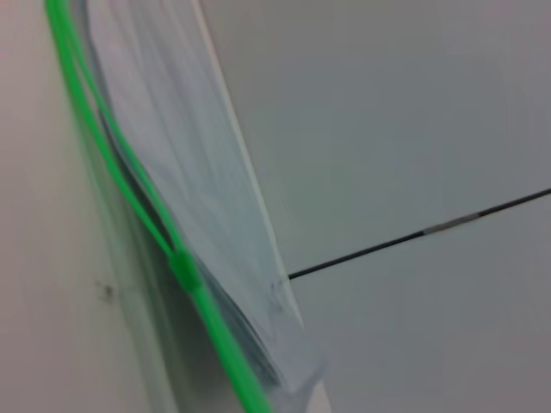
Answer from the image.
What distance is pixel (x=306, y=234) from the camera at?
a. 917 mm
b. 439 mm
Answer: b
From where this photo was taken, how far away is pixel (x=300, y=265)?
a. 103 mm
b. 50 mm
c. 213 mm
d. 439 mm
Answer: d
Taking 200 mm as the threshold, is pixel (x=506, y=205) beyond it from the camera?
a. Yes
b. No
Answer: a
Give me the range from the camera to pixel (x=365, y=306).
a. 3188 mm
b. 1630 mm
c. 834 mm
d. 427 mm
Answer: d
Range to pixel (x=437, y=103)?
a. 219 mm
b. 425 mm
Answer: b
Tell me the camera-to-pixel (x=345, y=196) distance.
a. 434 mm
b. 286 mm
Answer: a
